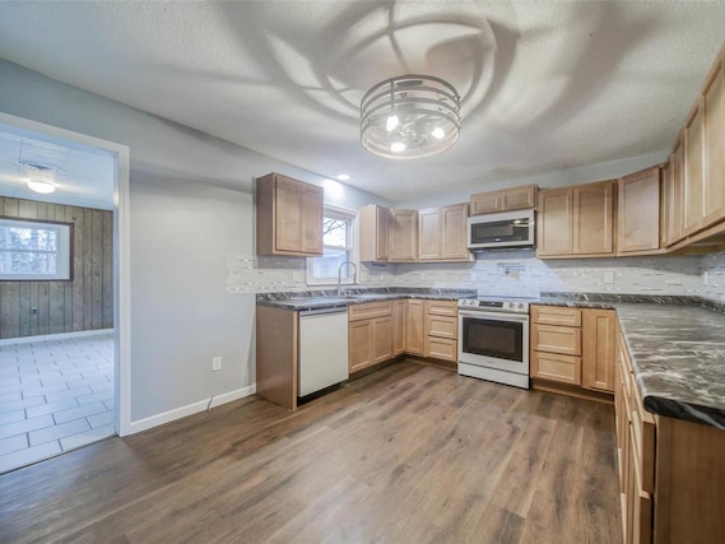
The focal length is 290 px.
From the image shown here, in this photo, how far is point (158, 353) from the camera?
2.49m

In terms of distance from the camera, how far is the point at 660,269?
9.47ft

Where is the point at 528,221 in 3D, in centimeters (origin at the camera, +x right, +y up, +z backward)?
(194, 59, -335)

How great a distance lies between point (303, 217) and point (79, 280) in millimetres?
5469

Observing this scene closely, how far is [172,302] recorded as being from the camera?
257cm

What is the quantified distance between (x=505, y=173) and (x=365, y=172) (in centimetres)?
178

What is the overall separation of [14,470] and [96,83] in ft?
8.32

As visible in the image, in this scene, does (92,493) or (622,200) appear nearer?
(92,493)

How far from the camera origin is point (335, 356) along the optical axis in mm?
3055

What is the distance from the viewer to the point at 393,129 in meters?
1.98

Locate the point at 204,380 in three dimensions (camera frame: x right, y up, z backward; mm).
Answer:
(-1421, -980, -2733)

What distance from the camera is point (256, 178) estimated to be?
3.14 m

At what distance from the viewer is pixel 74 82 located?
2.09 m

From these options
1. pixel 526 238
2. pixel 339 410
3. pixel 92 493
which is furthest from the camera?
pixel 526 238

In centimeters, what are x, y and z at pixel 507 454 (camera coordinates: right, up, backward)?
(99, -123, -195)

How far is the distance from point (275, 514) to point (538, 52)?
9.46 ft

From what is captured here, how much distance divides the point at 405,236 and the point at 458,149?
5.48 ft

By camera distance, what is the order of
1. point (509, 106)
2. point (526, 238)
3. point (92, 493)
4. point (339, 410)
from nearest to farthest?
point (92, 493)
point (509, 106)
point (339, 410)
point (526, 238)

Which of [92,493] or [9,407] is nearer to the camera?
[92,493]

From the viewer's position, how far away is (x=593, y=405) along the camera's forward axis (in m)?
2.65

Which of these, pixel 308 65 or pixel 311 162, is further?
pixel 311 162

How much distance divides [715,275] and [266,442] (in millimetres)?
3858

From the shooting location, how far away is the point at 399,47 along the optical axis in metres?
1.67
